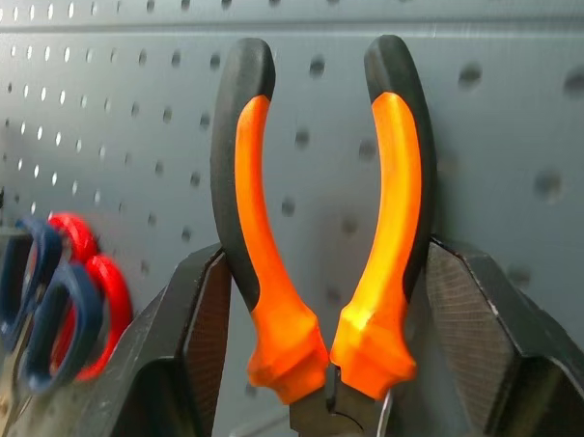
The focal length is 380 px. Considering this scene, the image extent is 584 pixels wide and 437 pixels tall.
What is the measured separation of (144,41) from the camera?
171 mm

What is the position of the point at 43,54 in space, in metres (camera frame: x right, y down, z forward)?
(-0.148, -0.098, 0.222)

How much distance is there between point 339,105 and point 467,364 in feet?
0.273

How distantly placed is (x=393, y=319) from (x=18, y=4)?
0.982ft

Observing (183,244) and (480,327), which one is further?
(183,244)

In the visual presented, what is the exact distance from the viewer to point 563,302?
93 mm

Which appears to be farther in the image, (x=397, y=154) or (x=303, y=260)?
(x=303, y=260)

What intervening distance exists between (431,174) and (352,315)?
38 mm

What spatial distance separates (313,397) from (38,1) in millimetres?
271

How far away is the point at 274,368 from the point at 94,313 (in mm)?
128

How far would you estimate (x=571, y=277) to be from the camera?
92 millimetres

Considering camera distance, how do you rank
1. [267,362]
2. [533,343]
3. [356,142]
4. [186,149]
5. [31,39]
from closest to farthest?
[533,343] < [267,362] < [356,142] < [186,149] < [31,39]

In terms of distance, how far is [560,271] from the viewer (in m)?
0.093

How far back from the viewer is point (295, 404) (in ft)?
0.290

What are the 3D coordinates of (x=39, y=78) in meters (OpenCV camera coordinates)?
(-0.154, -0.086, 0.227)

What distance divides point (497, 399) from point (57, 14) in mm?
268

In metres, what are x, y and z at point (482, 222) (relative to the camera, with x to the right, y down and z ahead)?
(0.051, 0.001, 0.101)

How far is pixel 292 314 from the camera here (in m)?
0.087

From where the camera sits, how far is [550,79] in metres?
0.092

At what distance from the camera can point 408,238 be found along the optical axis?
87 mm

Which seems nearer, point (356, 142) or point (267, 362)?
point (267, 362)

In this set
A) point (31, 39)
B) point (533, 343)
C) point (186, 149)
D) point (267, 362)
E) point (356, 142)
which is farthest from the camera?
point (31, 39)

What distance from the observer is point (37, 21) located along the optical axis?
22.5 centimetres
